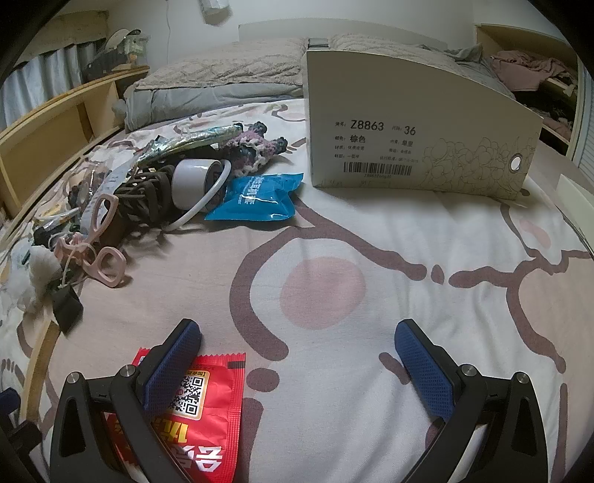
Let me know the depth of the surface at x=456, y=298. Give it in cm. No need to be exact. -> 10 cm
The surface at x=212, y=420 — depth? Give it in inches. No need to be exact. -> 3 in
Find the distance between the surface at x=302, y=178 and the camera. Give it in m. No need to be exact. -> 0.18 m
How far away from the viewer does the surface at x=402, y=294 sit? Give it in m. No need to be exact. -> 0.11 m
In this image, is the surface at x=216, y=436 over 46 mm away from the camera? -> yep
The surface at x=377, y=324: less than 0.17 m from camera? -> yep
